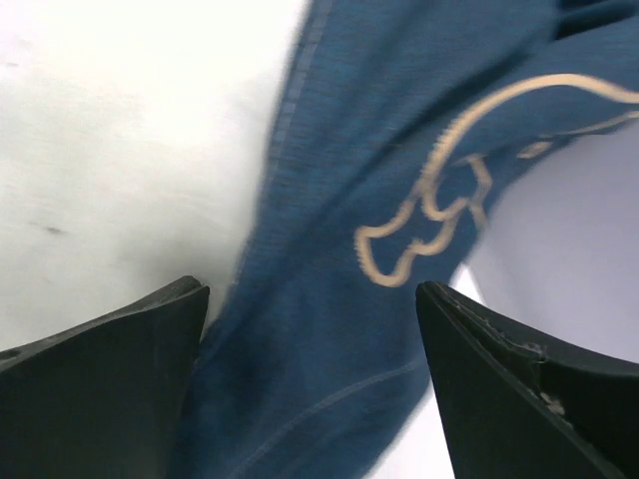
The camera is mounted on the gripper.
1. Estimate how far from the lens the spot at (468, 313) is.
a) 0.102 m
b) 0.016 m
c) 0.029 m
d) 0.055 m
a
2. In terms of distance to the camera, which is greater: the spot at (120, 291) or the spot at (521, 348)?
a) the spot at (521, 348)
b) the spot at (120, 291)
b
3. The spot at (108, 242) is how far from the camera?
a) 0.143 m
b) 0.291 m
a
4. Depth of the spot at (530, 356) from the viewer?
a) 0.260 m
b) 0.112 m
c) 0.074 m
d) 0.171 m
c
5. Looking at this photo, what's the depth of the spot at (157, 174)?
a) 0.077 m
b) 0.146 m
b
6. How far away does the spot at (529, 399) sit from the point where this was shot?
a) 0.071 m
b) 0.030 m
c) 0.110 m
d) 0.046 m
a
7. What's the as-the-crow-flies distance from the spot at (468, 313) to the spot at (530, 356)?
0.029 m.
